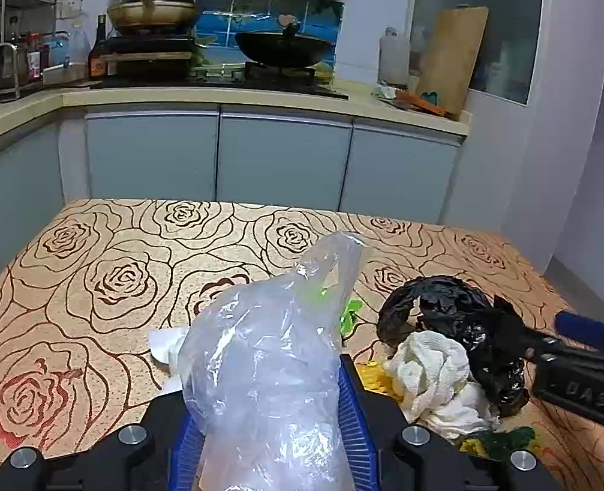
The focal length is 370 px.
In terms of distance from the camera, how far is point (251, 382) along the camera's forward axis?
0.330 ft

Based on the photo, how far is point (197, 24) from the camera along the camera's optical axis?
3.980ft

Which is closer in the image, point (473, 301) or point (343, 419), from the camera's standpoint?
point (343, 419)

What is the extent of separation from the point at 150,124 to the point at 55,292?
71.4 cm

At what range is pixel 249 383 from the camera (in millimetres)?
100

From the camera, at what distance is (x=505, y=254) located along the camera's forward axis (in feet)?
1.58

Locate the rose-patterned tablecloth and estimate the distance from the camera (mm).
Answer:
[60,334], 232 mm

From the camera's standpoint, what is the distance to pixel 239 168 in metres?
0.98

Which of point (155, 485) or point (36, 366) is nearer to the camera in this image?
point (155, 485)

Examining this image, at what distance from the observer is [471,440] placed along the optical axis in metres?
0.18

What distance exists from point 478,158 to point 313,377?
109.6cm

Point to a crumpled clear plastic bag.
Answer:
[270, 358]

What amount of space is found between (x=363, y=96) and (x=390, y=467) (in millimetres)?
1291

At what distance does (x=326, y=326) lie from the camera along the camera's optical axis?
12.3 centimetres

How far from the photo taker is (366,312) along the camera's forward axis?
319 millimetres

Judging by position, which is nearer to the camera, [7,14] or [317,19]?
[7,14]

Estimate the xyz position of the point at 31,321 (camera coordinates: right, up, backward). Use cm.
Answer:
(-21.7, -5.8, -23.6)

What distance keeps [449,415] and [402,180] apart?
98.4 cm

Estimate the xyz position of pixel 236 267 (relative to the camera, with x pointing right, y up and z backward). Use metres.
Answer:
(-0.063, -0.021, -0.351)
